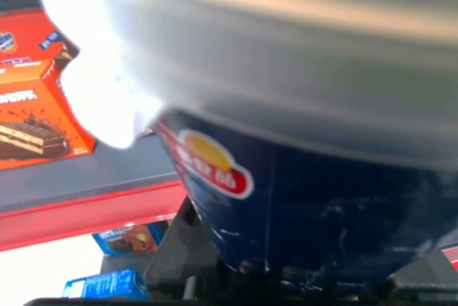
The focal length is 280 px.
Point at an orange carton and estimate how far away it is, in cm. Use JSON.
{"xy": [38, 135], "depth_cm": 27.3}
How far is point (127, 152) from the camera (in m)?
0.301
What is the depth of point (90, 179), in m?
0.278
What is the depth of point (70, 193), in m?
0.268
